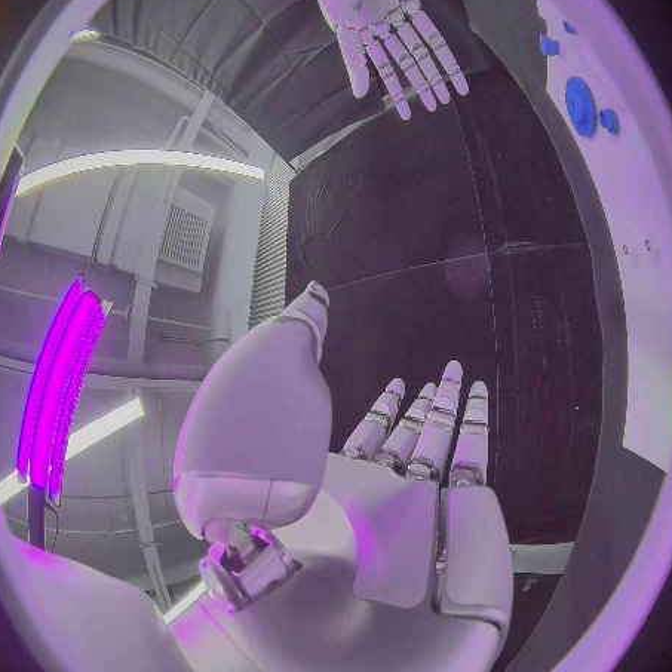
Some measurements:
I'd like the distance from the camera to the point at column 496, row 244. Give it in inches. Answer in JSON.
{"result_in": 19.6}
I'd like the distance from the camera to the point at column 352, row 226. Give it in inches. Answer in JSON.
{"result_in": 35.9}
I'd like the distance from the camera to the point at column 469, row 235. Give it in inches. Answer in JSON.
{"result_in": 22.1}
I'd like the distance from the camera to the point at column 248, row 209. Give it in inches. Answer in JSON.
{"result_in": 69.8}
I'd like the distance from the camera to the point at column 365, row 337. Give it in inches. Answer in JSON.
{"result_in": 30.9}
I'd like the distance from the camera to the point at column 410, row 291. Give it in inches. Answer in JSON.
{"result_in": 27.1}
